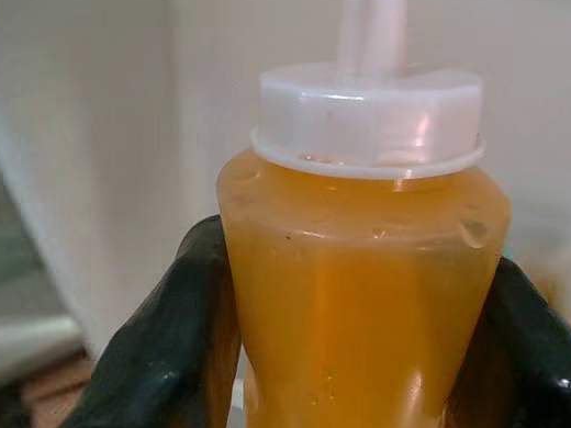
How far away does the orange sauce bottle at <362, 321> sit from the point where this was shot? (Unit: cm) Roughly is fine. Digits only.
6

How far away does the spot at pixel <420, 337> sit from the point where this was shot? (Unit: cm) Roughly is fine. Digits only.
6

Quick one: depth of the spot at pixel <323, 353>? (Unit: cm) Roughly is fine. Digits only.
7

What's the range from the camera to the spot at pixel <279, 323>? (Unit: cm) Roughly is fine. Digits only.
7

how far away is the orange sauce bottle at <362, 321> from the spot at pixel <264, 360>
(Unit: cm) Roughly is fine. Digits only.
2

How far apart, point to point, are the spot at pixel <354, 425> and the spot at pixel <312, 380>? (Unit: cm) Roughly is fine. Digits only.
1

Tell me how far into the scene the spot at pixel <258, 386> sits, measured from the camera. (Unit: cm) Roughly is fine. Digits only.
8

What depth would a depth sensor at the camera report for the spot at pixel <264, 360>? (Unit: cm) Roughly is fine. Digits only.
7

